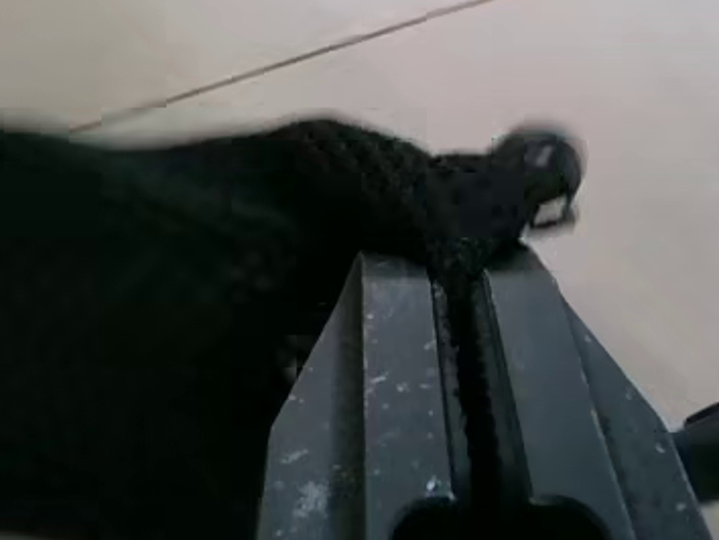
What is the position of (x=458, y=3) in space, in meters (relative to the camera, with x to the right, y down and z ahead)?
(0.042, -0.114, 0.334)

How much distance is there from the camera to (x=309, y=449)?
2.56 inches

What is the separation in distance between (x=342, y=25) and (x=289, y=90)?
4.4cm

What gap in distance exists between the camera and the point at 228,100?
257 mm

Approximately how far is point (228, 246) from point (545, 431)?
0.051 m

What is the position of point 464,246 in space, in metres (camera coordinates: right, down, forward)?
(0.011, -0.002, 0.082)

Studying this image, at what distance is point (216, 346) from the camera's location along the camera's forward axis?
10.4cm

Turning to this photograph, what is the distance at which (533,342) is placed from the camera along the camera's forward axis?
72mm

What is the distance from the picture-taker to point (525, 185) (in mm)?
92

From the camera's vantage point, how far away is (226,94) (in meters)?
0.258

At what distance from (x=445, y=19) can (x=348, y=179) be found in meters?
0.254

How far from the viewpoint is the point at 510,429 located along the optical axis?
6.7 cm

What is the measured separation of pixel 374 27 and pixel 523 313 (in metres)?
0.249

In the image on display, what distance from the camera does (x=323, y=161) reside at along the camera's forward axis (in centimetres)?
9.6

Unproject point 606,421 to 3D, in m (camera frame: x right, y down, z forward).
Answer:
(0.021, 0.013, 0.068)

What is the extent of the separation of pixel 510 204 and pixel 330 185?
0.021m

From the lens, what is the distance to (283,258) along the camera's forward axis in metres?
0.100
